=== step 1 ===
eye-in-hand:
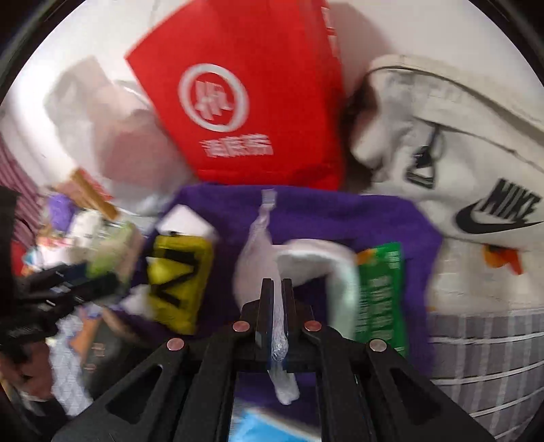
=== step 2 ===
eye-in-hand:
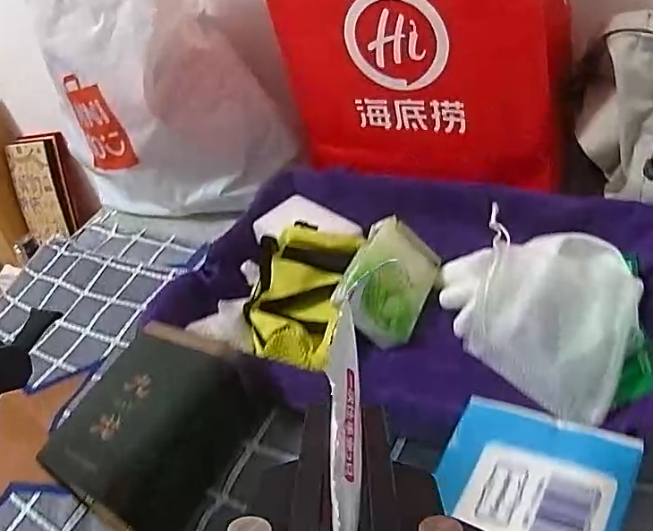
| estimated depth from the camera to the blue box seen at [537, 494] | 20.5 cm |
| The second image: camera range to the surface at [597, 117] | 38.3 cm |
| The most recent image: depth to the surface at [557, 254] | 29.8 cm |
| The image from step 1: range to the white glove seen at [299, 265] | 16.8 cm |
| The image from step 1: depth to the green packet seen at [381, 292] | 15.5 cm |
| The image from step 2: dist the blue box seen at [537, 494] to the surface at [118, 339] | 34.9 cm |
